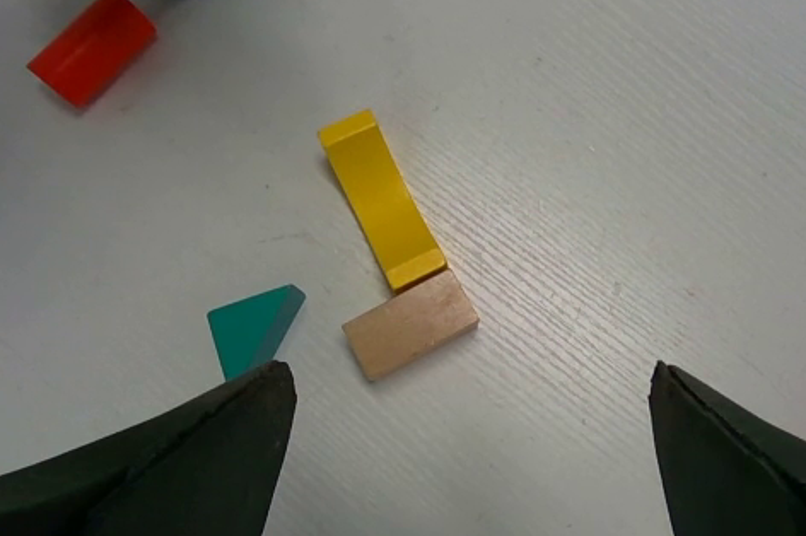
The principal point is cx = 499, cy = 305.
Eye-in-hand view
**Question:** Please state where the teal triangle is relative to the camera as three numbers (x, y, z) in m, using axes x right, y down, z forward.
**Answer:** -0.098, 0.009, 0.263

